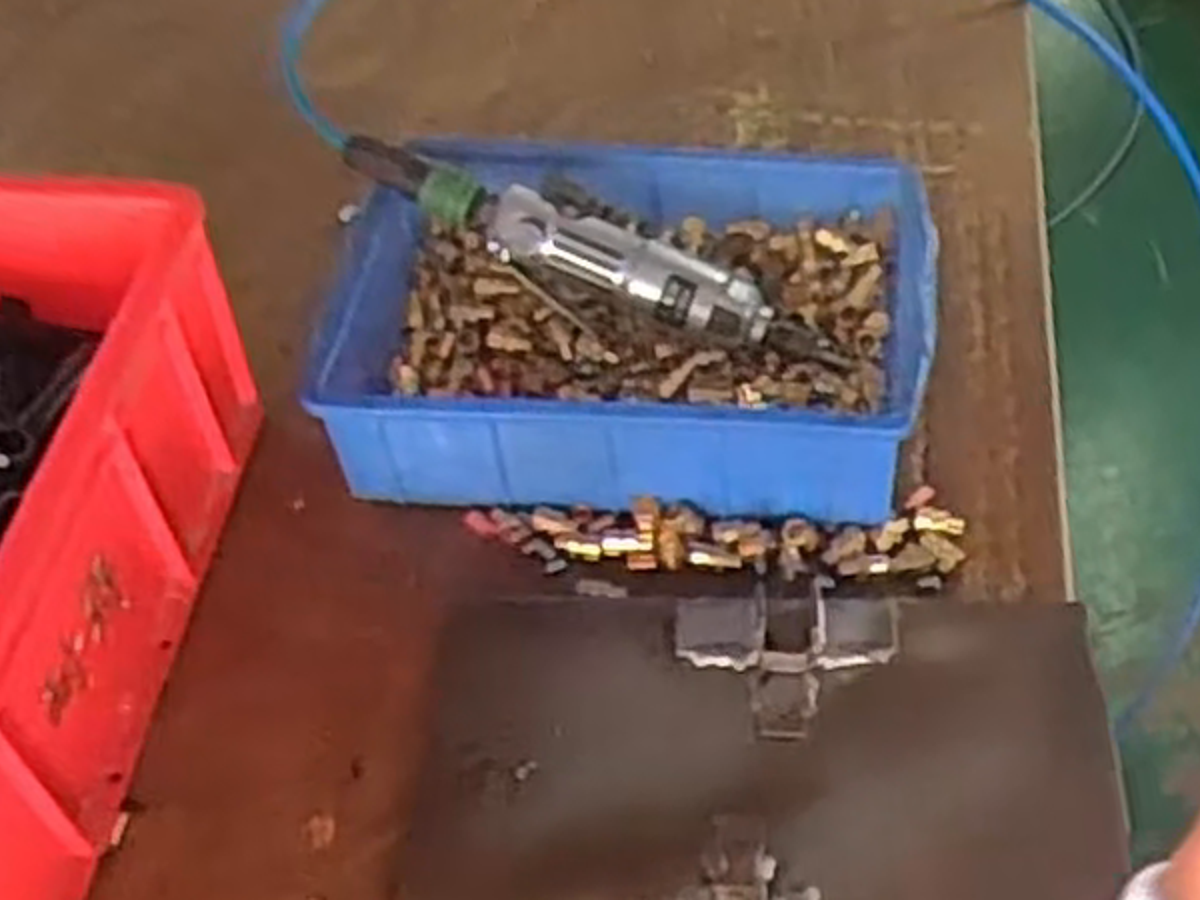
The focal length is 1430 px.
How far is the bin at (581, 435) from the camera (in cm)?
74.1
